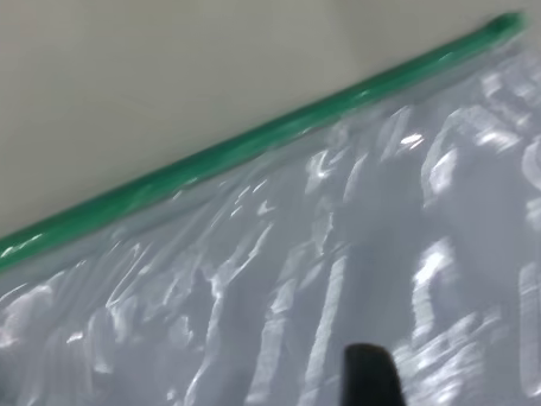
the point at (43, 317) or the point at (293, 57) in front	The point at (43, 317)
sensor-to-point at (357, 63) distance	13.4 inches
the point at (313, 70) z-depth	13.1 inches
the point at (43, 317) to the point at (313, 70) straight line	6.3 inches
